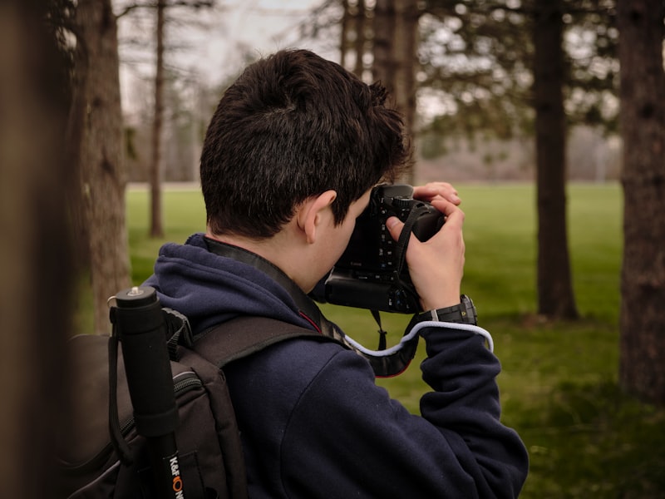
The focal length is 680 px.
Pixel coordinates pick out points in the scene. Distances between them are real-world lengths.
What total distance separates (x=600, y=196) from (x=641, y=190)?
109 ft

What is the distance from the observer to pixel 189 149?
53.8m

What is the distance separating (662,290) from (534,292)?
677 centimetres

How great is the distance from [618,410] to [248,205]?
12.6 ft

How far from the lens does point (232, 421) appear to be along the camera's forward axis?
1206 mm

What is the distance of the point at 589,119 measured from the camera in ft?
33.5

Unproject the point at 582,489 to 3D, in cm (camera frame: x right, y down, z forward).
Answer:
(131, 126, 356)

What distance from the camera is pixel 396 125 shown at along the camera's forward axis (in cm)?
156

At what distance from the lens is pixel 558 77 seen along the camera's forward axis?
8.29 meters

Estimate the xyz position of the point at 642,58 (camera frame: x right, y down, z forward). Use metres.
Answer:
(2.08, -1.28, 4.56)

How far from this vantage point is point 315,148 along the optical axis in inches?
55.5

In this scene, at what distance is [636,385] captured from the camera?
4.62 m

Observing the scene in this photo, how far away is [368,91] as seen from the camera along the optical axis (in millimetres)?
1503

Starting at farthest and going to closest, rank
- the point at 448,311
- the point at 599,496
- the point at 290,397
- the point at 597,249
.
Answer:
the point at 597,249, the point at 599,496, the point at 448,311, the point at 290,397

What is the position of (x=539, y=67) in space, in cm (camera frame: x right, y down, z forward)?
(255, -223, 836)

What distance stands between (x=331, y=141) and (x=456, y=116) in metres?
11.0

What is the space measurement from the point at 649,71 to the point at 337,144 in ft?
12.8

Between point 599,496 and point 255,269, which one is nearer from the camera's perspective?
point 255,269

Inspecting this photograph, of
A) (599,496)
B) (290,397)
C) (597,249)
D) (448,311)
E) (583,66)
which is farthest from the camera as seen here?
(597,249)

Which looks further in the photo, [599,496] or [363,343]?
[363,343]

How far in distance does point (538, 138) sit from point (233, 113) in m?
7.68

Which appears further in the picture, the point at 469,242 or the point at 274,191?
the point at 469,242

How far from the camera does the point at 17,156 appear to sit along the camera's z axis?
0.48 m
